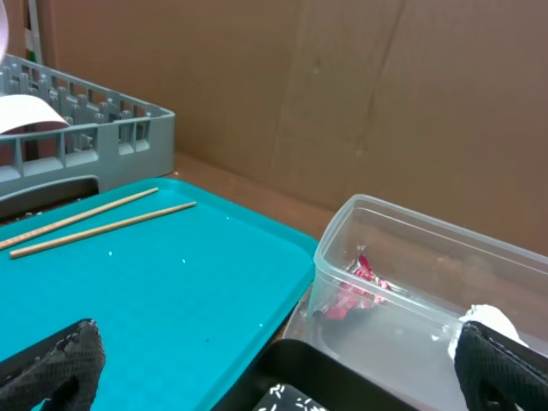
| pixel column 361, row 297/pixel column 5, row 18 farther from lens | Pixel column 5, row 18 |
| range to pixel column 393, row 372 | 30.4 centimetres |
| depth of pixel column 190, row 314 | 35.4 centimetres |
| estimated depth of pixel column 386, row 258 | 44.8 centimetres |
| foreground pick, pixel column 45, row 262 vs pixel column 121, row 46 | Pixel column 45, row 262 |
